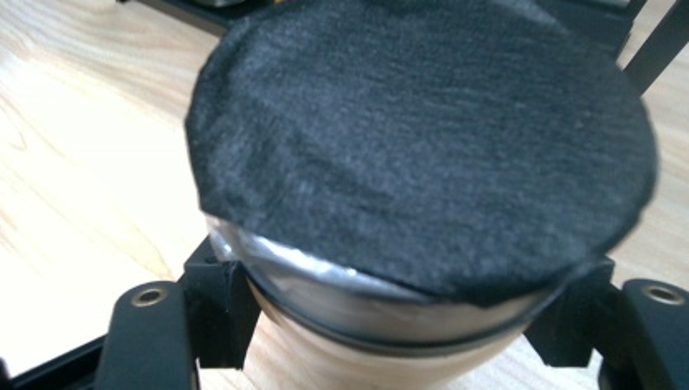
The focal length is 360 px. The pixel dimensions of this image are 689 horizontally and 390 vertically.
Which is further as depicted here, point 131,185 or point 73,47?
point 73,47

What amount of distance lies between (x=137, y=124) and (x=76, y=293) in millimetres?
111

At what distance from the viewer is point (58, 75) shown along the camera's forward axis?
259mm

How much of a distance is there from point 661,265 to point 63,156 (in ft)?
1.083

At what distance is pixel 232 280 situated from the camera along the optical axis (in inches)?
2.93

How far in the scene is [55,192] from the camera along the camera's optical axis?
0.654ft

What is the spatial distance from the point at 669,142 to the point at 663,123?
0.018 m

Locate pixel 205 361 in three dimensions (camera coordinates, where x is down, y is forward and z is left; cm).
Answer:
(3.6, 7.7, 3.0)

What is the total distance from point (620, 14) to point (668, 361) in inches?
12.75

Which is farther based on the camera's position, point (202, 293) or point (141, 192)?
point (141, 192)

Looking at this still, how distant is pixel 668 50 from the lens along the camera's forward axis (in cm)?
12.4

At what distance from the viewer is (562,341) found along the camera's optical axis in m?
0.076

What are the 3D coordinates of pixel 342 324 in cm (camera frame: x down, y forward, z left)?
(2.5, 6.8, 0.0)

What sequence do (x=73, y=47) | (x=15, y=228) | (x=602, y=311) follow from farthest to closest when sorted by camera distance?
1. (x=73, y=47)
2. (x=15, y=228)
3. (x=602, y=311)

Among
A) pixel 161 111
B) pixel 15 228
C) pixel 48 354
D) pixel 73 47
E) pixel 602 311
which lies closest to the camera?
pixel 602 311

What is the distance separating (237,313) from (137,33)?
0.301 meters

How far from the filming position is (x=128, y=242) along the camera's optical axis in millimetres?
181

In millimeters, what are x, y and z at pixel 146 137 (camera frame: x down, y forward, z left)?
(-36, 222, 124)

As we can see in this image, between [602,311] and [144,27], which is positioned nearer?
[602,311]

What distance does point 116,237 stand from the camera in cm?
18.3

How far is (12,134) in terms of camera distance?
0.736 feet

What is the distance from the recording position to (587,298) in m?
0.074

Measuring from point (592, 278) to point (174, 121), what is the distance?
9.21 inches
